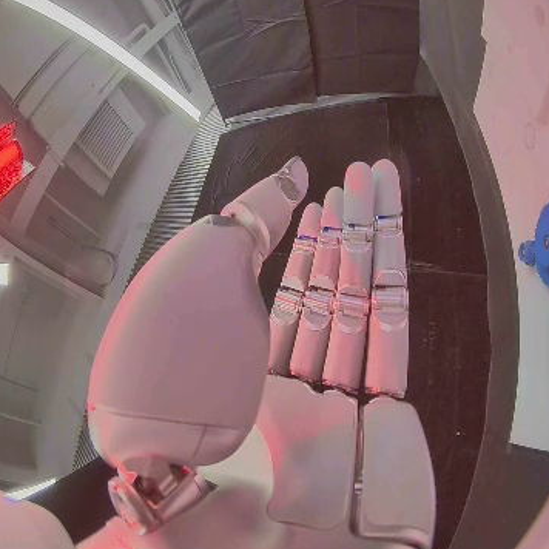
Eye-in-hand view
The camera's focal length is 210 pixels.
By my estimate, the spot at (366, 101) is 99 centimetres from the camera.
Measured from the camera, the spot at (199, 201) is 113 centimetres away.
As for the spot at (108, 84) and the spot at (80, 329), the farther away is the spot at (80, 329).
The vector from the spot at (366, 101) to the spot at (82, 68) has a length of 216 centimetres.
